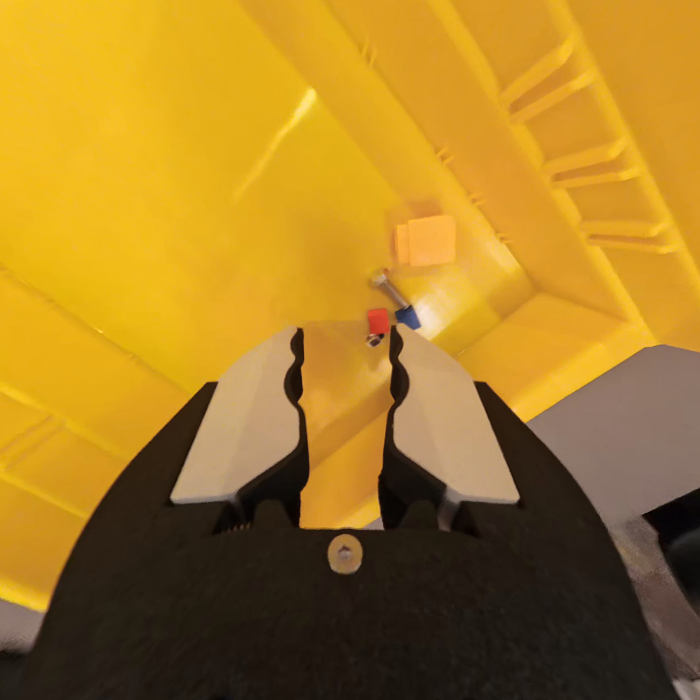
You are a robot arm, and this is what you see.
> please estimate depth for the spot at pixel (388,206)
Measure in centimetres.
Its depth is about 13.8 cm.
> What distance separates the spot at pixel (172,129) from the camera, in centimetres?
The spot at pixel (172,129) sits about 12.4 cm away.
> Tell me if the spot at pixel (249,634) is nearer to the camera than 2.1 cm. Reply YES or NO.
NO.
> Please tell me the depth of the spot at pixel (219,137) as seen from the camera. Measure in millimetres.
About 126 mm from the camera.
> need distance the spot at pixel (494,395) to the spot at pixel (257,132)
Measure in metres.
Just about 0.140 m.
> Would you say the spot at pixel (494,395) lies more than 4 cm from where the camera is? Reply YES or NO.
YES.
